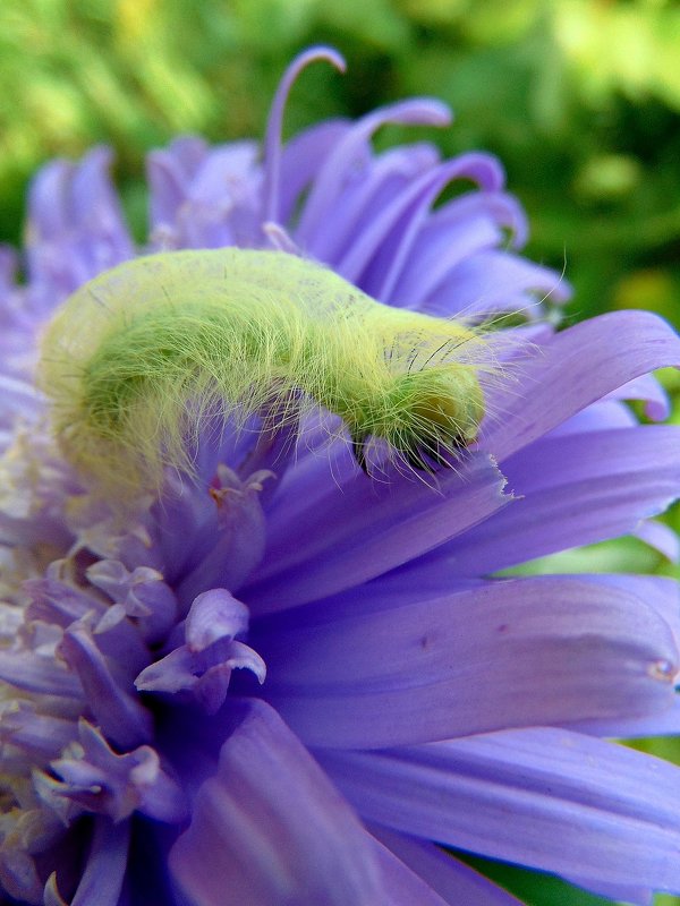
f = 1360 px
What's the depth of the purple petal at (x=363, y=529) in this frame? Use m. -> 0.078m
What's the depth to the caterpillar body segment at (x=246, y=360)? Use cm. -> 7.6cm
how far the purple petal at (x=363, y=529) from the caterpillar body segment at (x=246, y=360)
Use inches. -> 0.5in
